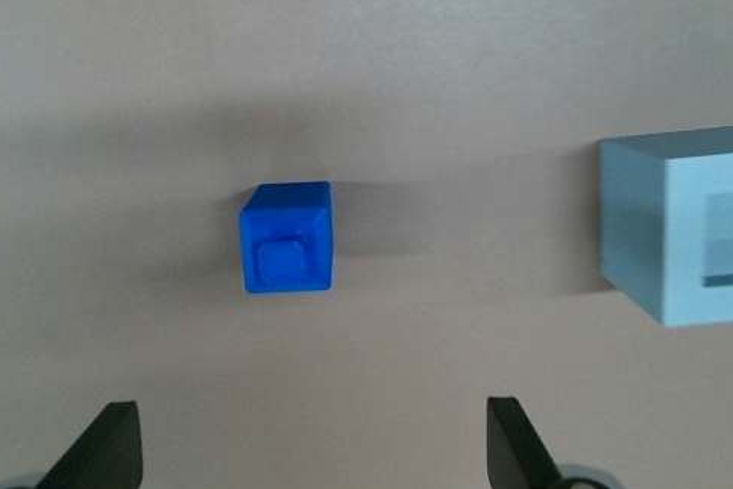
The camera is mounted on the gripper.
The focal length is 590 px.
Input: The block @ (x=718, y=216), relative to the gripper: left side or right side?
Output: Right.
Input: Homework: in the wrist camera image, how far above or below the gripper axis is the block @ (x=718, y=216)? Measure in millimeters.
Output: Up: 22 millimetres.
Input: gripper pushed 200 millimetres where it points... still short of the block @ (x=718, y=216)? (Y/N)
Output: N.
